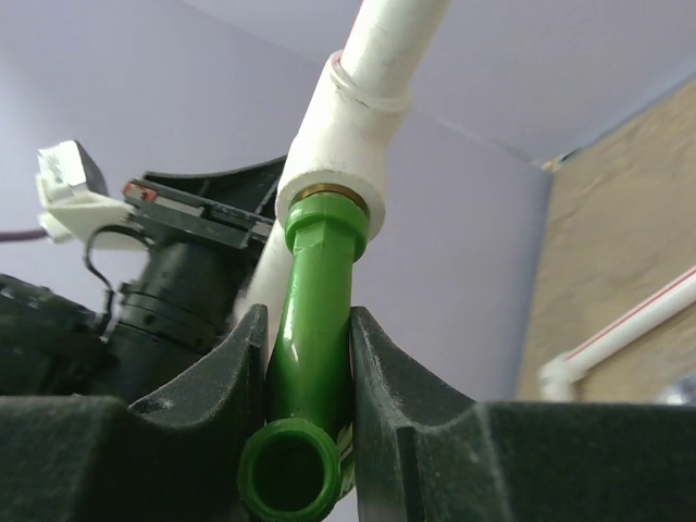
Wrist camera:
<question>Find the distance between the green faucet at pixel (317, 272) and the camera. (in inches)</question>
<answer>Approximately 5.2in.</answer>
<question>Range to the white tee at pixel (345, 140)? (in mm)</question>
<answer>It's 148mm away.</answer>
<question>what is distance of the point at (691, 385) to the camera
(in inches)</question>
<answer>It's roughly 14.8in from the lens.</answer>
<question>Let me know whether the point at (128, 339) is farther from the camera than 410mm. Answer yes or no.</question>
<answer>no</answer>
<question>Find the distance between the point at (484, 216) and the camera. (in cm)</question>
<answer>That's 76.4cm.</answer>
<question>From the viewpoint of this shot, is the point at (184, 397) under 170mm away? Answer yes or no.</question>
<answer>yes</answer>
